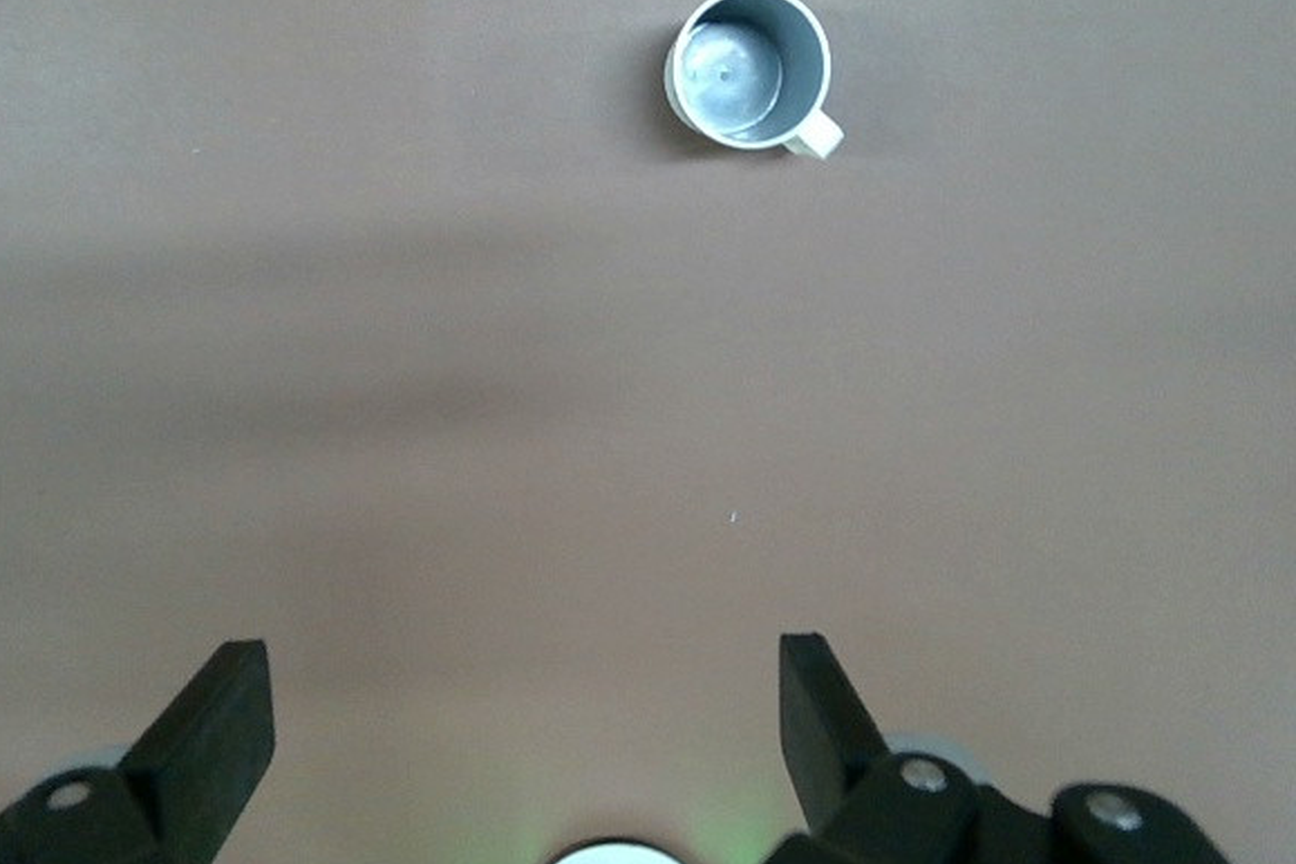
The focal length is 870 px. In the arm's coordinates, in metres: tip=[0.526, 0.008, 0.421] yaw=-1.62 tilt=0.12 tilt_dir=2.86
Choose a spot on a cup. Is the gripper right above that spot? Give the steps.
Cup: at (746, 68)
Where the gripper would land: (580, 276)
Offset right in the picture ~ 0.105 m
Offset up in the picture ~ 0.129 m
Picture right, in the arm's axes = (cos(yaw), sin(yaw)) = (cos(-1.62), sin(-1.62)) = (-0.049, -0.999)
Picture up, in the arm's axes = (-sin(yaw), cos(yaw)) = (0.999, -0.049)
Move = offset right * picture right + offset up * picture up = 0.105 * (-0.049, -0.999) + 0.129 * (0.999, -0.049) = (0.124, -0.111) m
New position = tip + move = (0.526, 0.008) + (0.124, -0.111) = (0.650, -0.103) m
Length of the move = sqrt(0.124**2 + (-0.111)**2) = 0.166 m
Lined up (within 0.02 m)? 0.166 >= 0.02, so no
